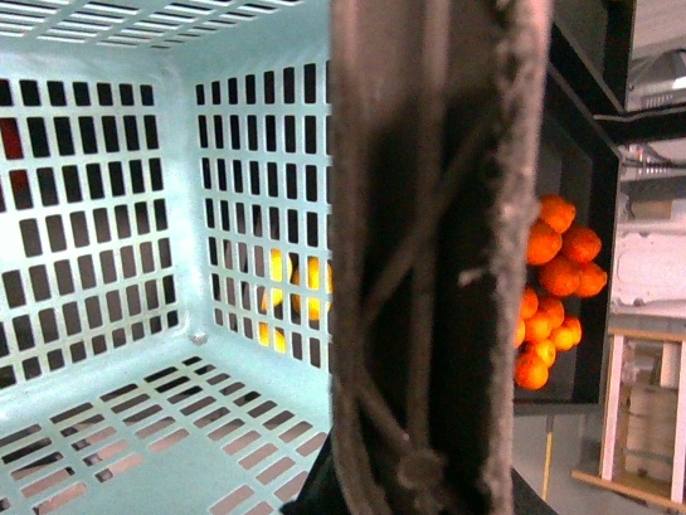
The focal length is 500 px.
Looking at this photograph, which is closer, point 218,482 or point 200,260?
point 218,482

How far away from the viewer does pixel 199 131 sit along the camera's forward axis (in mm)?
335

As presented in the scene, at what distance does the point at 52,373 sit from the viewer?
30.2cm

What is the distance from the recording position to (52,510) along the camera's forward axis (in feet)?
0.788

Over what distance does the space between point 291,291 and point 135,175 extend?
0.409 ft

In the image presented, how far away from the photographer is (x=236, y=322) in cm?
35.5

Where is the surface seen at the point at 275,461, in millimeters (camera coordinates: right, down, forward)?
(-37, 111, 269)

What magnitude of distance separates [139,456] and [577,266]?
1097 millimetres

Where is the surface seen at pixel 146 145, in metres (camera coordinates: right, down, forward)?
(-0.125, -0.071, 0.323)

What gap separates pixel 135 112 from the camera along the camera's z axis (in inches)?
12.25

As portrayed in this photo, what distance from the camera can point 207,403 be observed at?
1.023ft

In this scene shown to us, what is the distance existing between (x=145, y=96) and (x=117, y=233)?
8.7 cm

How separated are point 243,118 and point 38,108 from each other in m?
0.110

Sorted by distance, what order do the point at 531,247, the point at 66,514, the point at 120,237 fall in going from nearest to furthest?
the point at 66,514
the point at 120,237
the point at 531,247

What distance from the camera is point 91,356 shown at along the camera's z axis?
319 millimetres

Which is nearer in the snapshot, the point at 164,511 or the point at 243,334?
the point at 164,511

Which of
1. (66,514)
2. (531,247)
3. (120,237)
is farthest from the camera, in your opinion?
(531,247)

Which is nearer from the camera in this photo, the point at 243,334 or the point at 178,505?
the point at 178,505

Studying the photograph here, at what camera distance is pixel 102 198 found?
30.9 cm

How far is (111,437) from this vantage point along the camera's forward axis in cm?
28.0

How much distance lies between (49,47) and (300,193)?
0.151 meters

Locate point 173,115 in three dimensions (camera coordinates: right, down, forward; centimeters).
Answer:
(-10.9, -9.1, 32.6)

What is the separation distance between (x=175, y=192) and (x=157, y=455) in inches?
6.57
